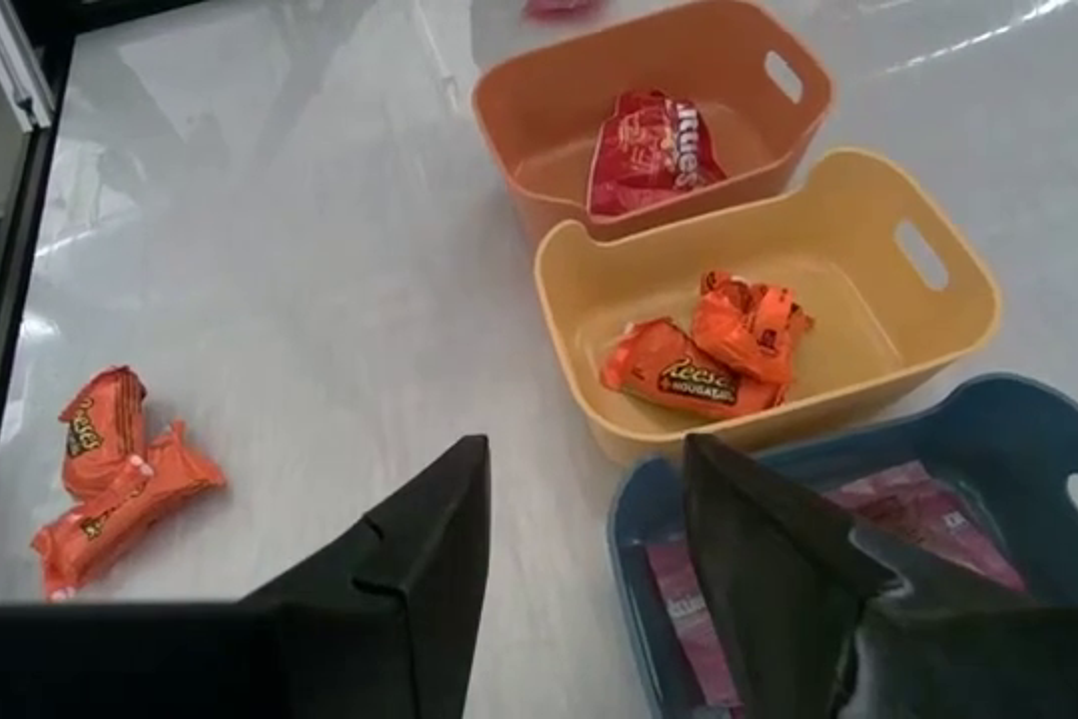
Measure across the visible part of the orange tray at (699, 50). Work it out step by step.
Physical span ~ 16.4 cm
Edge pixels: (501, 168), (824, 71)
Span in pixels = sqrt((824 - 501)**2 + (168 - 71)**2) = 337 px
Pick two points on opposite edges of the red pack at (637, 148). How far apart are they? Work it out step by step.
Physical span ~ 5.9 cm
Edge pixels: (594, 163), (706, 126)
Span in pixels = sqrt((706 - 594)**2 + (163 - 126)**2) = 118 px
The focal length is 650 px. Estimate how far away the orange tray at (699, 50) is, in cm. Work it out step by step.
Distance from the camera = focal length * physical span / span in pixels = 650 * 16.4 / 337 = 31.6 cm
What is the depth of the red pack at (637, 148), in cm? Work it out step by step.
Distance from the camera = focal length * physical span / span in pixels = 650 * 5.9 / 118 = 32.5 cm
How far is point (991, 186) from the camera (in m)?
0.325
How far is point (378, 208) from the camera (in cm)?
36.3
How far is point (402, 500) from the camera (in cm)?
7.8
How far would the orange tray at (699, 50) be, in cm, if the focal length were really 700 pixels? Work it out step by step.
Distance from the camera = focal length * physical span / span in pixels = 700 * 16.4 / 337 = 34.1 cm
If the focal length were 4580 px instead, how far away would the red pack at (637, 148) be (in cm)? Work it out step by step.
Distance from the camera = focal length * physical span / span in pixels = 4580 * 5.9 / 118 = 229.0 cm
